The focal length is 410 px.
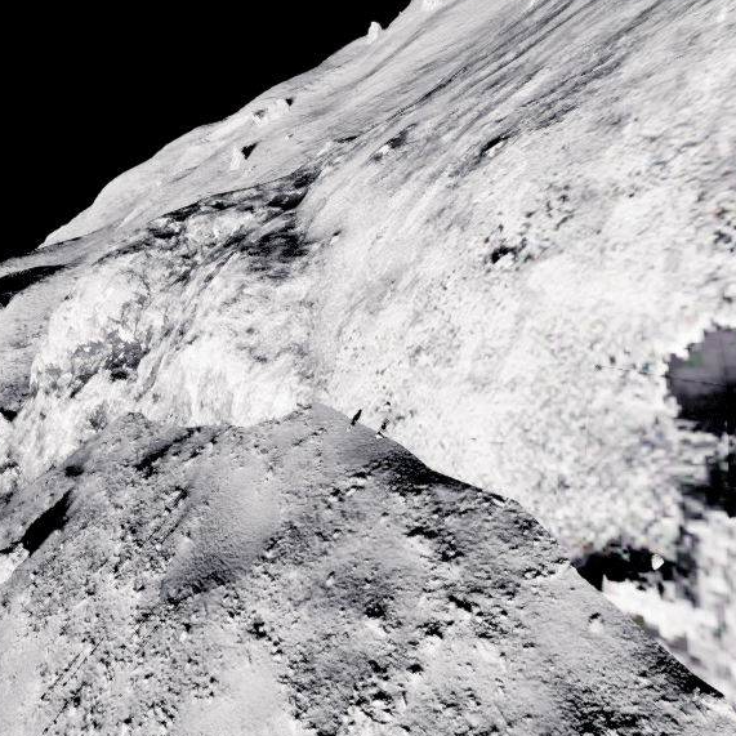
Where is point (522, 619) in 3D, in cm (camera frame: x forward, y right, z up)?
(173, 64, -103)

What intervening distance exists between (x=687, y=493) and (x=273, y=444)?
9.02ft

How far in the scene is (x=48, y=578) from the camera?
4.16 metres

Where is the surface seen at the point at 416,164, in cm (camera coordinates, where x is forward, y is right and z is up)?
(431, 53, 219)

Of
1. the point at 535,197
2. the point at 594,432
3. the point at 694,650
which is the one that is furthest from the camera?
the point at 535,197

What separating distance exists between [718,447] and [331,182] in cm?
600

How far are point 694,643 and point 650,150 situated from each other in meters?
2.26

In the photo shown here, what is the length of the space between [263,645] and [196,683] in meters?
0.49

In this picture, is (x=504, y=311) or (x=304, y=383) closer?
(x=504, y=311)

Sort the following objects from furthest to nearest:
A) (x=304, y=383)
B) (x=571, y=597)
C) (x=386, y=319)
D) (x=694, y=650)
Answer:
(x=304, y=383) → (x=386, y=319) → (x=571, y=597) → (x=694, y=650)

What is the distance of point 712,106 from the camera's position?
2.01m

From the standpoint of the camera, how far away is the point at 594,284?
80.2 inches

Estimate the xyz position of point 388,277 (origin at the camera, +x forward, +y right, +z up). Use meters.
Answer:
(3.51, 0.18, 0.78)

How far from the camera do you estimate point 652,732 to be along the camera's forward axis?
1.35 meters

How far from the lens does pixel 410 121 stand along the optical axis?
5.82 m

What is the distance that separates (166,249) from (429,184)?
591 cm

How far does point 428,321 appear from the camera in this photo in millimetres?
2872

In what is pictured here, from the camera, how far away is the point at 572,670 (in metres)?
1.54

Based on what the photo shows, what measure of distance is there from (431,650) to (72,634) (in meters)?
3.07

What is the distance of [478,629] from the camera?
5.88ft

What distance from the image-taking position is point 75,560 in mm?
4077

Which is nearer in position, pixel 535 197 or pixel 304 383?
pixel 535 197
